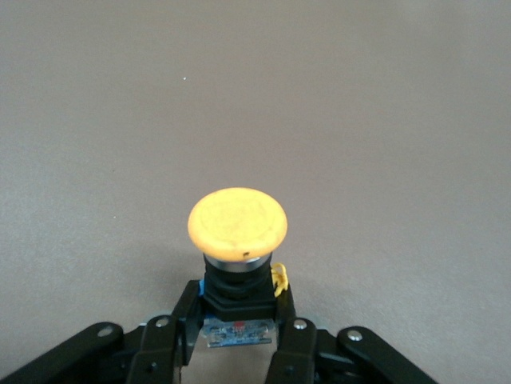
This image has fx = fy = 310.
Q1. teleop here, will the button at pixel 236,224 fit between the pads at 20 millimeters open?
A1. nope

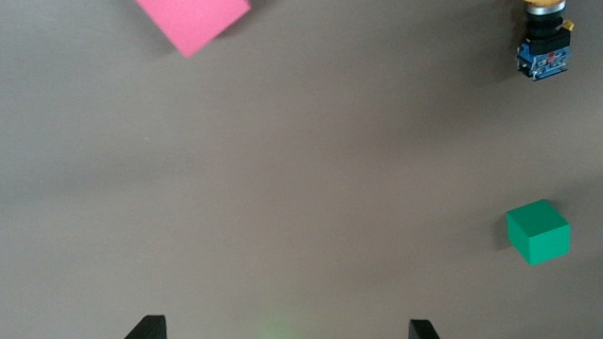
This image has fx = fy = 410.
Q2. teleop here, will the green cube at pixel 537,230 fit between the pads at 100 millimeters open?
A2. yep

